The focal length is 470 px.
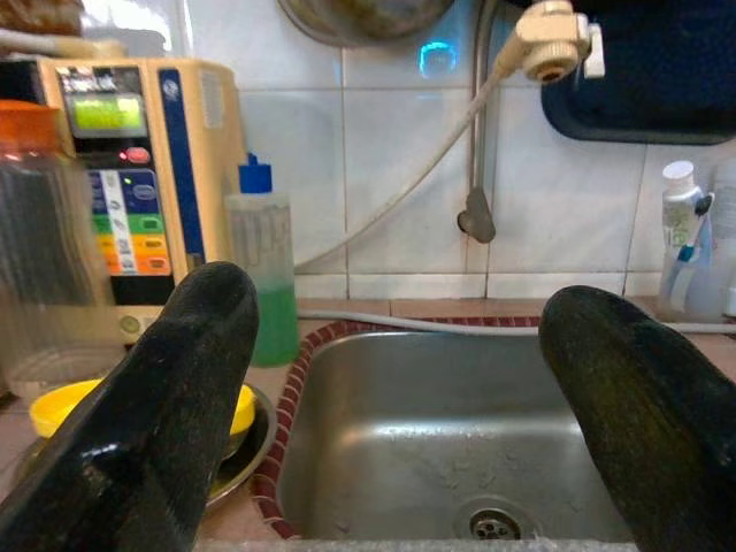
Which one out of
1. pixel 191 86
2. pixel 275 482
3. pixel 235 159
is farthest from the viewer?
pixel 235 159

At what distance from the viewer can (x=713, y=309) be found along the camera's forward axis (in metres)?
0.533

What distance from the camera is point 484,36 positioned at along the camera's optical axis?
53.8 centimetres

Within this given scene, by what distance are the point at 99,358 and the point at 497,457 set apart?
17.98 inches

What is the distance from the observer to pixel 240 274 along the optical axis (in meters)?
0.096

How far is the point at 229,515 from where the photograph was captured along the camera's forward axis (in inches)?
11.42

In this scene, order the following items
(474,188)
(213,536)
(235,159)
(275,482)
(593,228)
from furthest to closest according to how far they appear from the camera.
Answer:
(593,228) → (474,188) → (235,159) → (275,482) → (213,536)

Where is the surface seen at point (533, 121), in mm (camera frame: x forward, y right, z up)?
(577, 202, 191)

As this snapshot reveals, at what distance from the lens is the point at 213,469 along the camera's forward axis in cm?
8.0

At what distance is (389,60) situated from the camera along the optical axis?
563 mm

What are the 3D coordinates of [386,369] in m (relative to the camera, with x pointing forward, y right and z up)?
(0.573, 0.018, -0.120)

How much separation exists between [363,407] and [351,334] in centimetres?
9.9

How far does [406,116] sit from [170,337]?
552 mm

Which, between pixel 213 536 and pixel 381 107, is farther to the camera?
pixel 381 107

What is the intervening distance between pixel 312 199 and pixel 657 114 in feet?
1.405

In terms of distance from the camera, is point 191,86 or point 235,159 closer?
point 191,86

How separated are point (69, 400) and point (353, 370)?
306 mm

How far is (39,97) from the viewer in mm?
408

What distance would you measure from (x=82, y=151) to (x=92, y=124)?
1.04 inches

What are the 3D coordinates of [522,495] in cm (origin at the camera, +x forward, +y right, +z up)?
(51.6, 16.9, -25.0)

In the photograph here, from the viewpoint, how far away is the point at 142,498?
0.056 meters

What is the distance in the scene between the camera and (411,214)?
24.03 inches

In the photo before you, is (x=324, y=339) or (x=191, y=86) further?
(x=324, y=339)
